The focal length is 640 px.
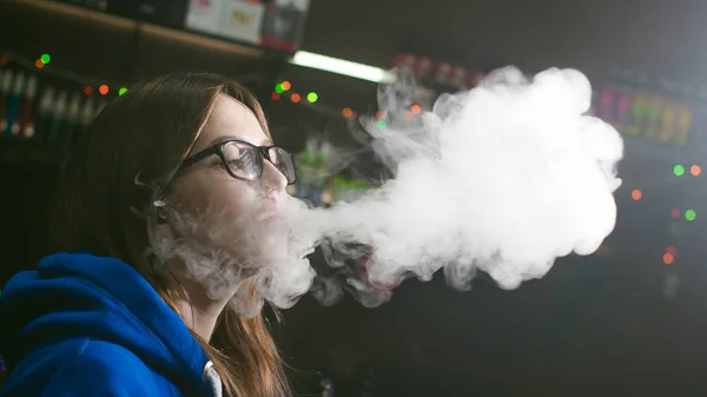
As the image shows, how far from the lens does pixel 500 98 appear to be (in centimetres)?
181

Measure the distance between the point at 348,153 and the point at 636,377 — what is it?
2.46 m

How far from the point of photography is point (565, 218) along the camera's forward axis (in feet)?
5.33

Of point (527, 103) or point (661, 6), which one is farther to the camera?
point (661, 6)

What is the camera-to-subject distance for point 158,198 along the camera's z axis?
3.48ft

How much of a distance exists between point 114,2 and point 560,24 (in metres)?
2.92

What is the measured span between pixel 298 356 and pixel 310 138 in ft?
3.99

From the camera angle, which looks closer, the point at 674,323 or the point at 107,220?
the point at 107,220

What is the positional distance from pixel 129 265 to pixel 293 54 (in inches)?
102

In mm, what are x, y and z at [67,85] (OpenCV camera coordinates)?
(-1502, -595, 3338)

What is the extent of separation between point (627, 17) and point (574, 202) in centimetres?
344

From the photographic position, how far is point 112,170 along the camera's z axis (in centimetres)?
106

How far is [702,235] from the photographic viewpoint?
421 cm

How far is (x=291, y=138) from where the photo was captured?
3.59 meters

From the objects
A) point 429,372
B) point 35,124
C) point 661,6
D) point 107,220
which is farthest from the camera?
point 661,6

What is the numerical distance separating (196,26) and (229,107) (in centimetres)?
230

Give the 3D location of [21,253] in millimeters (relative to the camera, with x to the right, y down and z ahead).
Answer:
(-1675, 280, 3207)

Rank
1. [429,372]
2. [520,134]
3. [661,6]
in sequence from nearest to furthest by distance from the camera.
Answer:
[520,134] < [429,372] < [661,6]

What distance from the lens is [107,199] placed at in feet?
3.47

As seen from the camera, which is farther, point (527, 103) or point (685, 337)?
point (685, 337)

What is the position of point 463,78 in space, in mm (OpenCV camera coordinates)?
(667, -728, 3846)

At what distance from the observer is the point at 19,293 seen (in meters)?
0.91

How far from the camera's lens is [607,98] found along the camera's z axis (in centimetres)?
409
